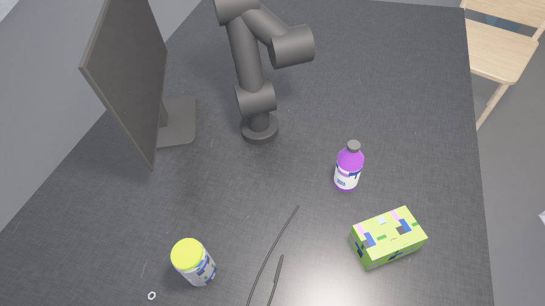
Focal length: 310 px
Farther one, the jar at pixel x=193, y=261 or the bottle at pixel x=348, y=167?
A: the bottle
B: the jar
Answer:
A
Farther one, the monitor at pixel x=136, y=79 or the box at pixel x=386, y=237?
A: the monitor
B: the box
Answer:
A
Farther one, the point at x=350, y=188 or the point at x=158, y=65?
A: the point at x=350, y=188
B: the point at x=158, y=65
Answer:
B
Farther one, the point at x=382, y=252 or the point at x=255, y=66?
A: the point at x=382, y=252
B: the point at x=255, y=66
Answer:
B
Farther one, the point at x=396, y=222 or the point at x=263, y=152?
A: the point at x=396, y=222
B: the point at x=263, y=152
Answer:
B
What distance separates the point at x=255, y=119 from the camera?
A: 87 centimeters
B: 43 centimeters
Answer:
A
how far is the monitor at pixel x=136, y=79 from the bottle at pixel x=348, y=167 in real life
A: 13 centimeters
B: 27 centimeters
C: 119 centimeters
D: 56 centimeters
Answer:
D
